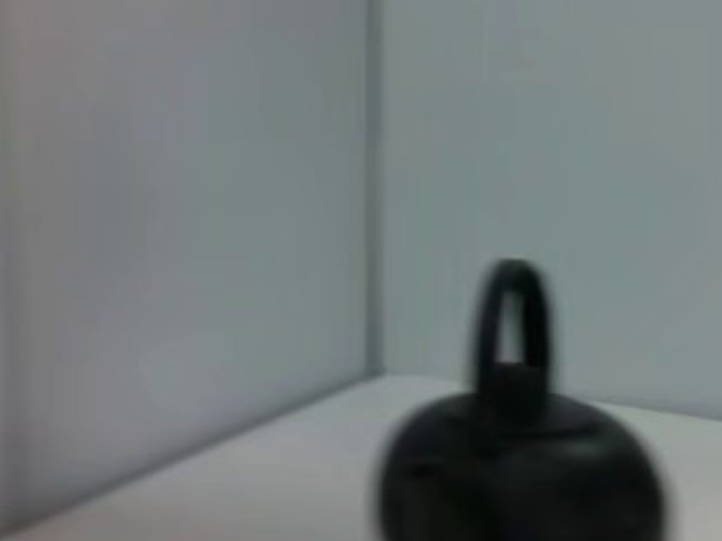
What is the distance between the camera and the spot at pixel (x=243, y=43)? (in cm)

73.5 centimetres

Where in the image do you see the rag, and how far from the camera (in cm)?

No rag in view, so I can't say.

